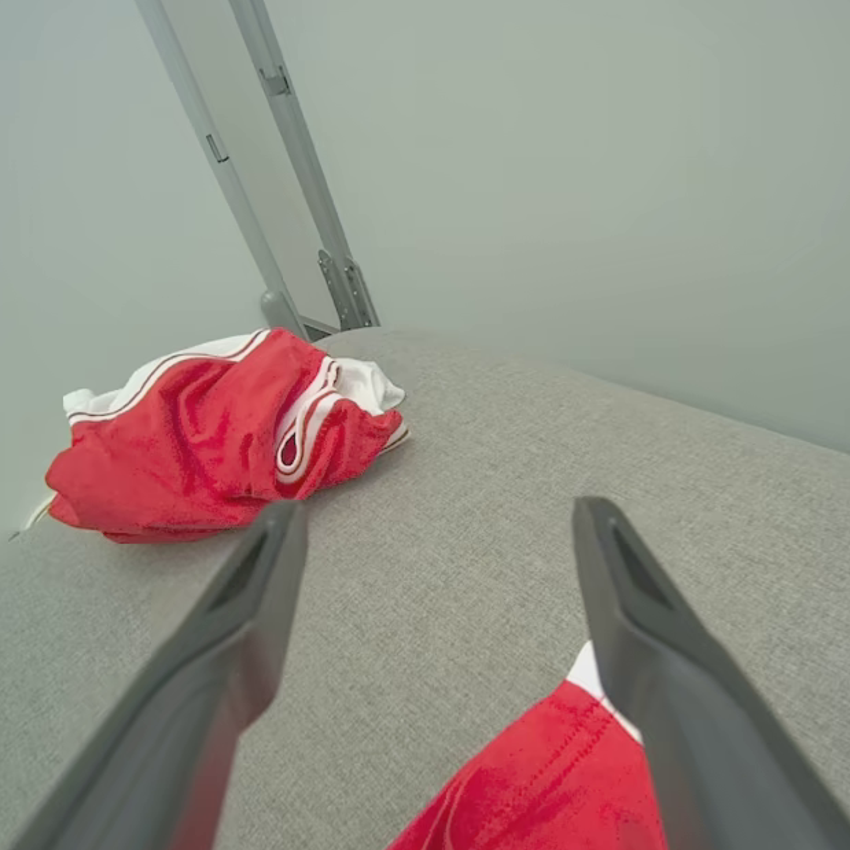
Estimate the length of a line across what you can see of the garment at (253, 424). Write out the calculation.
Actual span: about 17.4 cm
Opposite edges: (53, 488), (389, 382)
Apparent span = sqrt((389 - 53)^2 + (488 - 382)^2) = 352 px
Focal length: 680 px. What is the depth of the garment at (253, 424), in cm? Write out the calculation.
Distance from the camera = focal length * actual span / apparent span = 680 * 17.4 / 352 = 33.6 cm
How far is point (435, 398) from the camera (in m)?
0.38
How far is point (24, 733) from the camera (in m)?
0.28
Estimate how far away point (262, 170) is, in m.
0.81
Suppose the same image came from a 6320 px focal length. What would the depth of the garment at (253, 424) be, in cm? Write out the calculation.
Distance from the camera = focal length * actual span / apparent span = 6320 * 17.4 / 352 = 312.4 cm
